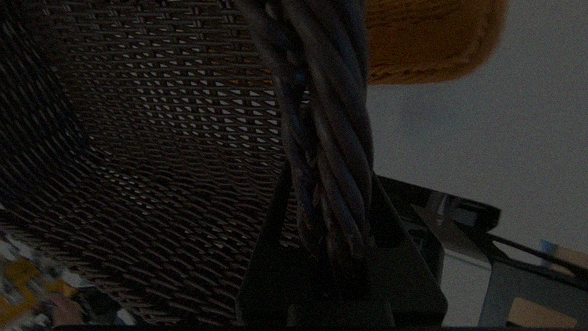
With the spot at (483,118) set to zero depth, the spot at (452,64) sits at -4.7 in.
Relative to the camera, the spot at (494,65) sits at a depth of 11.4 in.
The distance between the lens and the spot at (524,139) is 11.8 in.
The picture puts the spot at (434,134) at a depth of 14.0 in.
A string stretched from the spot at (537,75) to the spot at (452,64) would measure 5.7 in.
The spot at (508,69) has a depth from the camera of 11.2 in.
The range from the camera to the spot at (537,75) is 10.7 in.
